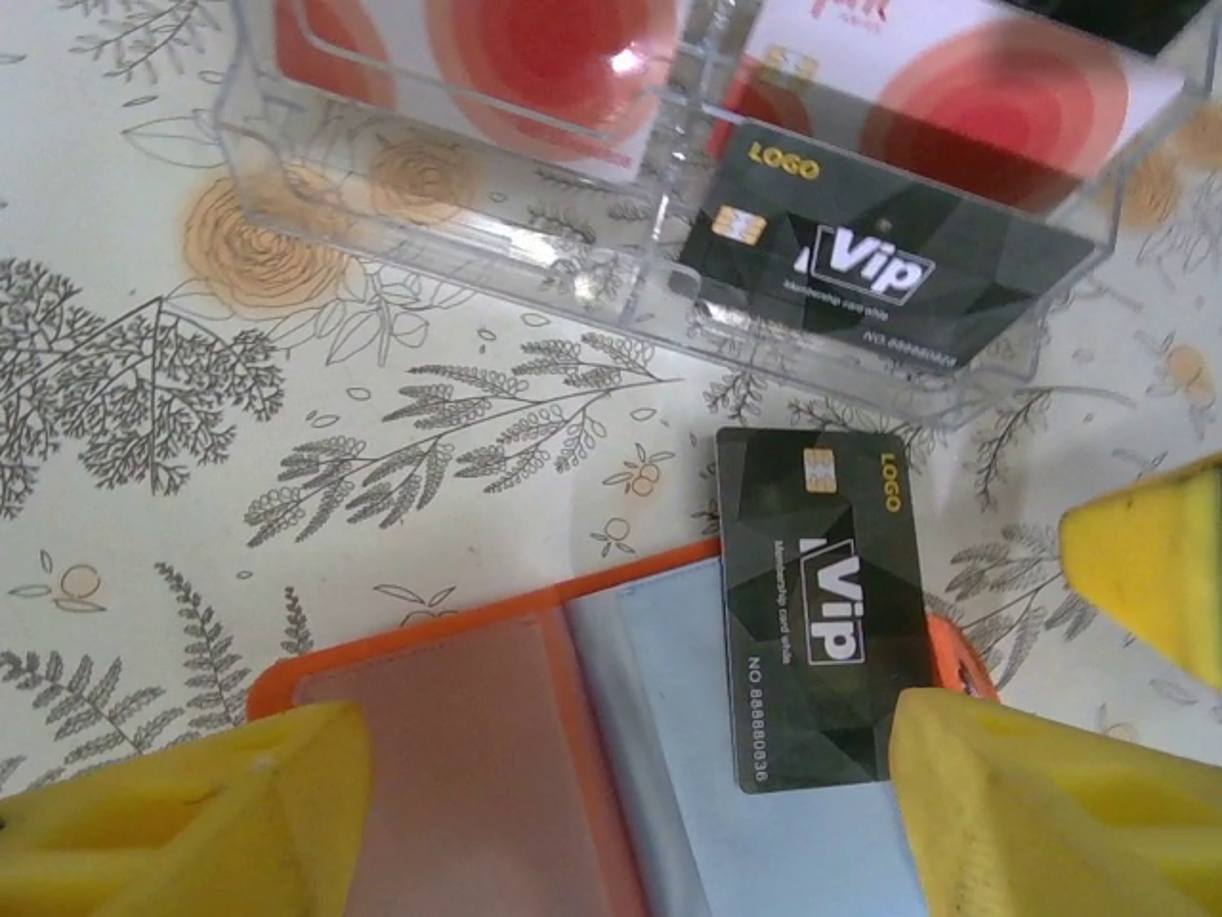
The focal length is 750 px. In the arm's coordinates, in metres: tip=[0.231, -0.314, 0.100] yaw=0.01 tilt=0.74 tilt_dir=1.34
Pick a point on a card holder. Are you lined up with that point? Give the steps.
Card holder: pixel (478, 746)
Spot straight below the gripper: (558, 699)
Error right in the picture ≈ -0.018 m
Error up in the picture ≈ -0.009 m
Picture right, in the arm's axes = (cos(yaw), sin(yaw)) = (cos(0.01), sin(0.01)) = (1.000, 0.010)
Picture up, in the arm's axes = (-sin(yaw), cos(yaw)) = (-0.010, 1.000)
Move = error right × picture right + error up × picture up = -0.018 × (1.000, 0.010) + (-0.009) × (-0.010, 1.000) = (-0.018, -0.009) m
Target = tip + move = (0.231, -0.314) + (-0.018, -0.009) = (0.213, -0.323) m
Length of the move = √((-0.018)² + (-0.009)²) = 0.02012 m
Lined up (within 0.02 m)? 0.02012 ≥ 0.02, so no
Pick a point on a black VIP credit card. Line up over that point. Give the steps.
Black VIP credit card: pixel (821, 602)
Spot straight below the gripper: (558, 699)
Error right in the picture ≈ 0.063 m
Error up in the picture ≈ 0.021 m
Picture right, in the arm's axes = (cos(yaw), sin(yaw)) = (cos(0.01), sin(0.01)) = (1.000, 0.010)
Picture up, in the arm's axes = (-sin(yaw), cos(yaw)) = (-0.010, 1.000)
Move = error right × picture right + error up × picture up = 0.063 × (1.000, 0.010) + 0.021 × (-0.010, 1.000) = (0.063, 0.022) m
Target = tip + move = (0.231, -0.314) + (0.063, 0.022) = (0.294, -0.292) m
Length of the move = √(0.063² + 0.022²) = 0.067 m
Lined up before the move (within 0.02 m)? 0.067 ≥ 0.02, so no
